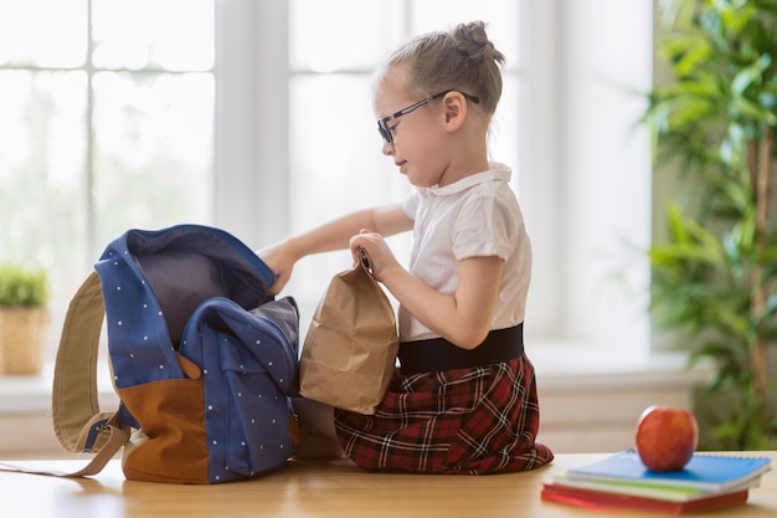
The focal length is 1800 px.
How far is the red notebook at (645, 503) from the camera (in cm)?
232.0
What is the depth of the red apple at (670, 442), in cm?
233.9
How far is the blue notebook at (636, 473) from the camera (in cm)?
233.8
